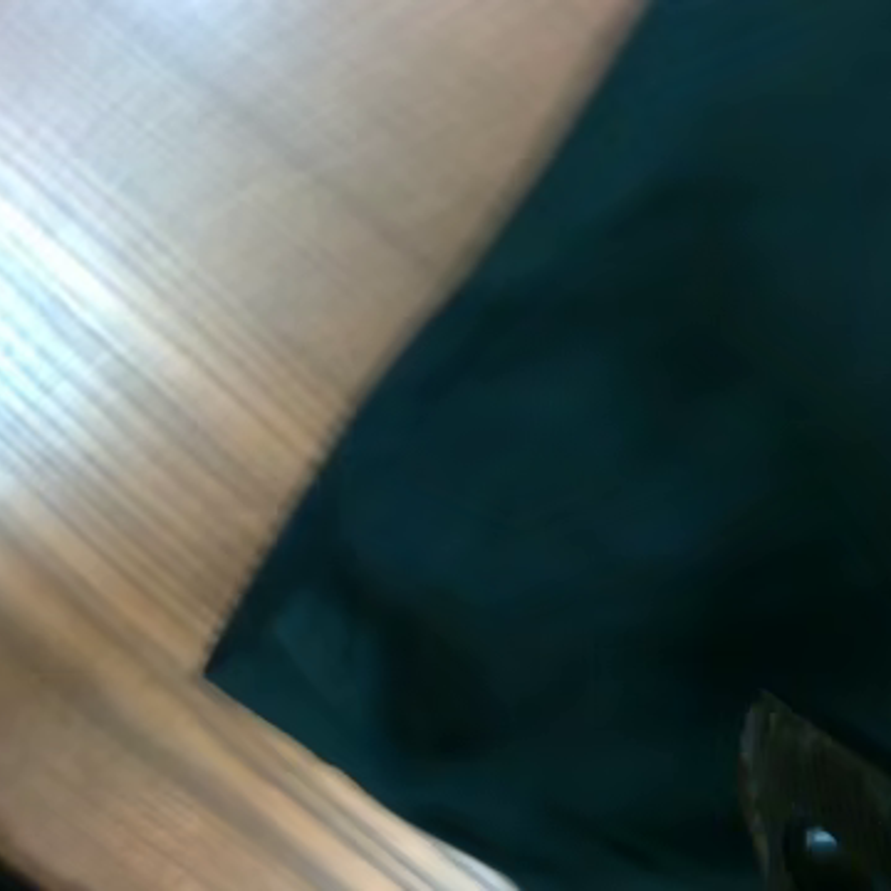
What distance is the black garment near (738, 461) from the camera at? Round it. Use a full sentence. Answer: Measured from the camera, the black garment near (738, 461) is 22 cm away.
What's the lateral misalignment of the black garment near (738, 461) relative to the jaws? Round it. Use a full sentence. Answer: With respect to the gripper tips, the lateral displacement of the black garment near (738, 461) is 10 cm to the right.
